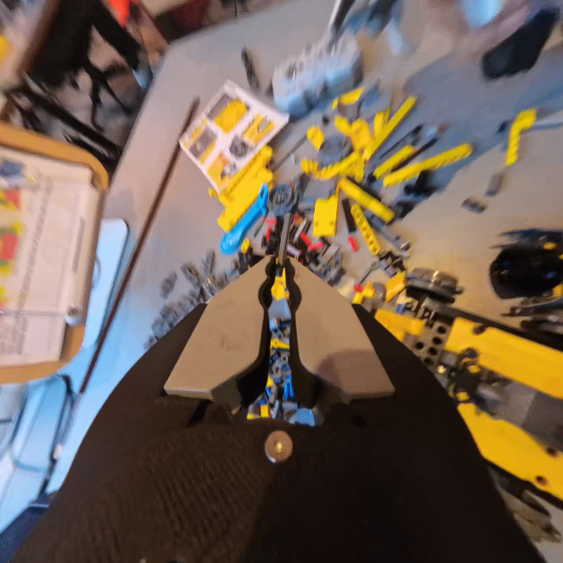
Q: The spot at x=511, y=168 or the thin dark grey axle at x=284, y=240, which one's closer?
A: The nearer one is the thin dark grey axle at x=284, y=240.
Q: what is the distance from camera to the spot at x=229, y=269 minus the distance to the spot at x=559, y=374
A: It's 16.3 centimeters deeper.
Q: Of the spot at x=97, y=191 and the spot at x=399, y=206, which has the smaller depth?
A: The spot at x=399, y=206 is in front.
Q: Of the two, the spot at x=442, y=78 and the spot at x=208, y=164, which is closest to the camera?
A: That's the spot at x=442, y=78.
Q: Now find how far the spot at x=511, y=168 is from the thin dark grey axle at x=284, y=240.
A: I get 20.4 centimeters.
Q: What is the true 3D distance from the spot at x=229, y=269 to the spot at x=399, y=206?
A: I'd say 19.8 centimeters.
